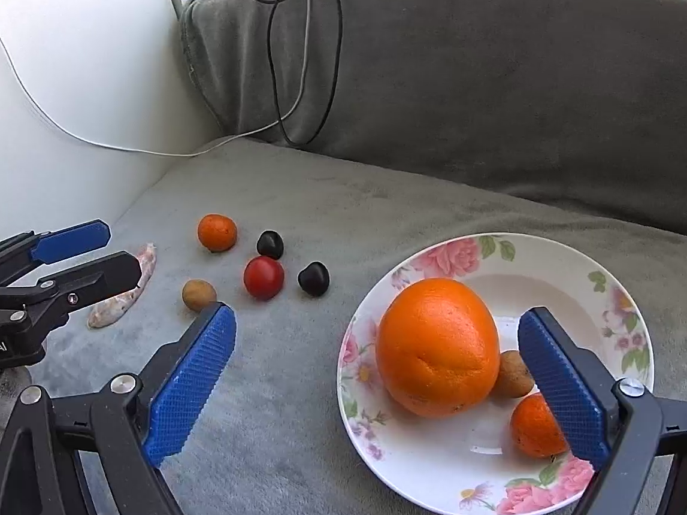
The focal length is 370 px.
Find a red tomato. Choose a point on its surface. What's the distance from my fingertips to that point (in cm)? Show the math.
Where the fingertips would meet: pixel (377, 307), depth ≈ 12.9 cm
Red tomato: pixel (263, 278), depth ≈ 26.2 cm
Ahead = object depth - fingertip depth = 26.2 - 12.9 = 13.3 cm
Right of the fingertips ≈ -8.3 cm
Down from the fingertips ≈ 1.7 cm
Total distance = √(ahead² + right² + down²) = √(13.3² + (-8.3)² + 1.7²) = 15.8 cm
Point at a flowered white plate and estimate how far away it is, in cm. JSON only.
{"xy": [460, 464], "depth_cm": 14.8}
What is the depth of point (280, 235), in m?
0.318
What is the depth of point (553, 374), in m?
0.081
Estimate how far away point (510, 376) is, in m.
0.169
